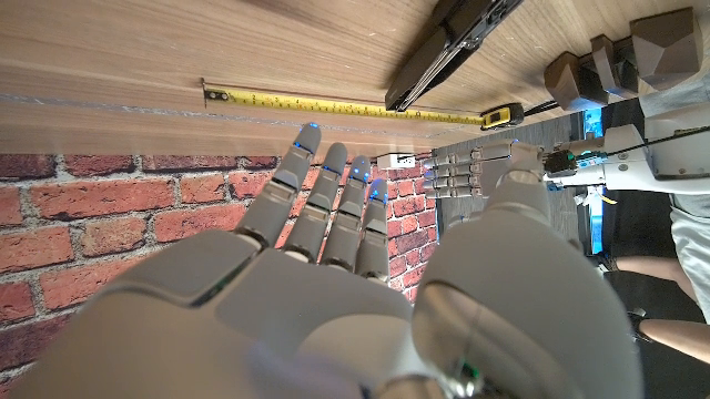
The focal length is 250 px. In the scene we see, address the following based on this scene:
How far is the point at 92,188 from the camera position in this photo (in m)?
0.45

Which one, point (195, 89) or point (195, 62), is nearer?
point (195, 62)

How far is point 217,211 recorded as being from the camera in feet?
1.88

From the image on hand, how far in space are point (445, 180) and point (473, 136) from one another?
340 millimetres

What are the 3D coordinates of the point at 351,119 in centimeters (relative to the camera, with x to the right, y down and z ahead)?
(-1.4, -14.3, 42.9)

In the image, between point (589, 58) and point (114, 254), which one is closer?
point (589, 58)

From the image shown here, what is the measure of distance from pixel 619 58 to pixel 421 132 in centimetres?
35.7

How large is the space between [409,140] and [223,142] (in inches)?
17.98

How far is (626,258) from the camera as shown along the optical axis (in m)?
1.50

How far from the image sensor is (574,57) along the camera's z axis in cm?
29.5

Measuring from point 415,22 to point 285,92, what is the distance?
0.17 metres

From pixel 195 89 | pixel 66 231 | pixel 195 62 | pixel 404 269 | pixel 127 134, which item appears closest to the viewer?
pixel 195 62

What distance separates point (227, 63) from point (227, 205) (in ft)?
1.39

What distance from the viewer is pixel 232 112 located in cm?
33.7

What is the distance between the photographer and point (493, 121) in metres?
0.49

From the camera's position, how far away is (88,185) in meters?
0.44

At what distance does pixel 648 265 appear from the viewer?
1.44m

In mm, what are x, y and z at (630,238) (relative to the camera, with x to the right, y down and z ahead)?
(1621, 170, 1477)

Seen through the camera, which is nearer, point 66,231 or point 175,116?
point 175,116

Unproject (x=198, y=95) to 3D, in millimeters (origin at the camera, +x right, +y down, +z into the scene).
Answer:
(-182, -118, 280)

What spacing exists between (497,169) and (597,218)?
1646mm

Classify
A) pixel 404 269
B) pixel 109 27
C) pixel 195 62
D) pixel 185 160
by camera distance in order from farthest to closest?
1. pixel 404 269
2. pixel 185 160
3. pixel 195 62
4. pixel 109 27

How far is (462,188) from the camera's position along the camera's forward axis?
48.8 centimetres
